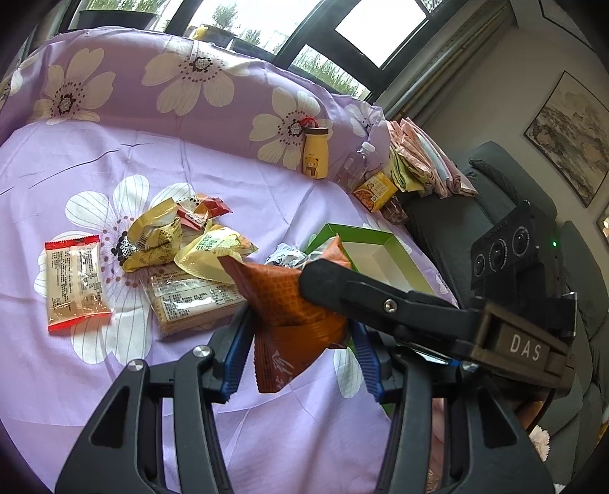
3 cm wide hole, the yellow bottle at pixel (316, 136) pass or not no
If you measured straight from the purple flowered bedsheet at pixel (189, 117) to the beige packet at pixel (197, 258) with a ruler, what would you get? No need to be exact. 0.37 m
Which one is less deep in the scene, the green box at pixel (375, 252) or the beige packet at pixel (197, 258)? Pretty sure it's the beige packet.
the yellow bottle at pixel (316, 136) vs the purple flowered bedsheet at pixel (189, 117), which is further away The yellow bottle is the more distant one.
